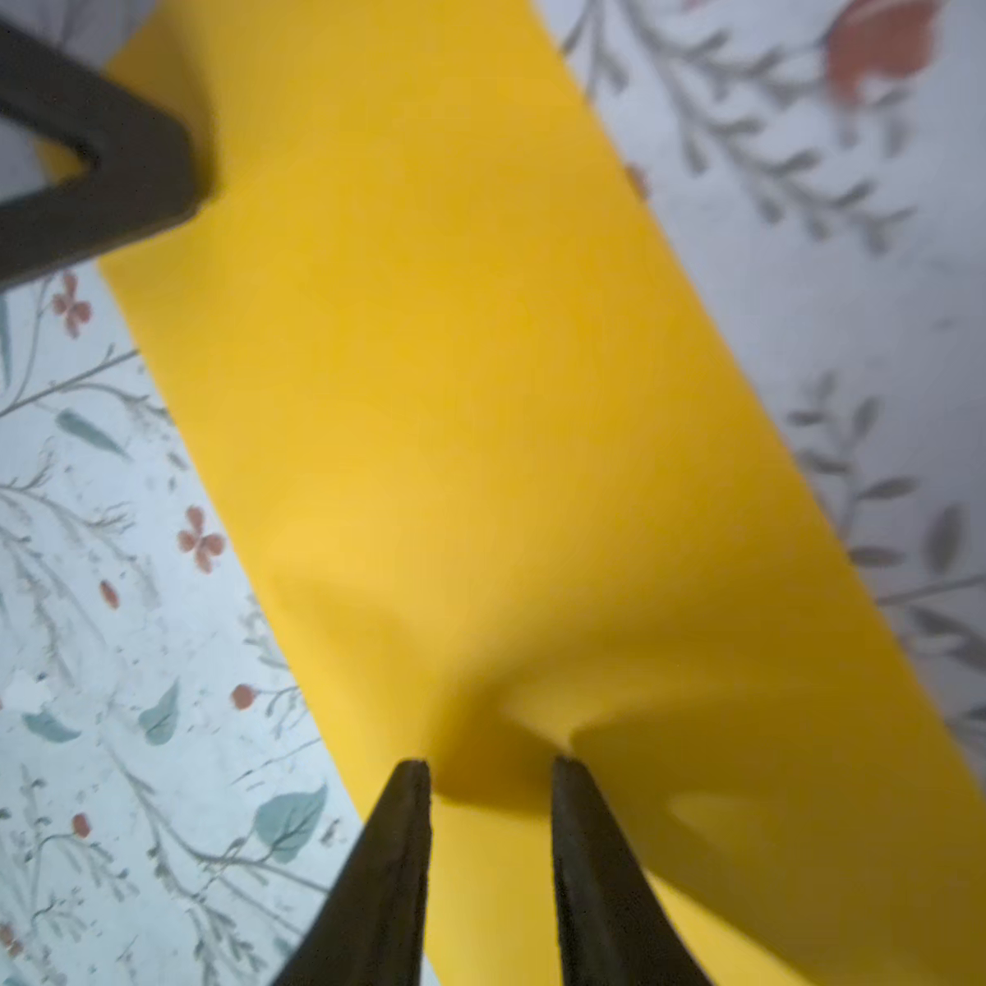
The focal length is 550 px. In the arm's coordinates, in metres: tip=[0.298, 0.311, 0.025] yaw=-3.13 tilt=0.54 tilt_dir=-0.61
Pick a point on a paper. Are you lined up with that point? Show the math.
Paper: at (477, 384)
Going straight down, the gripper lands at: (503, 770)
Error right in the image ≈ -0.003 m
Error up in the image ≈ 0.065 m
Image right, in the arm's axes = (cos(yaw), sin(yaw)) = (cos(-3.13), sin(-3.13)) = (-1.000, -0.012)
Image up, in the arm's axes = (-sin(yaw), cos(yaw)) = (0.012, -1.000)
Move = error right * image right + error up * image up = -0.003 * (-1.000, -0.012) + 0.065 * (0.012, -1.000) = (0.004, -0.065) m
Goal = tip + move = (0.298, 0.311) + (0.004, -0.065) = (0.302, 0.246) m
Length of the move = sqrt(0.004^2 + (-0.065)^2) = 0.065 m
Lined up (within 0.02 m)? 0.065 >= 0.02, so no
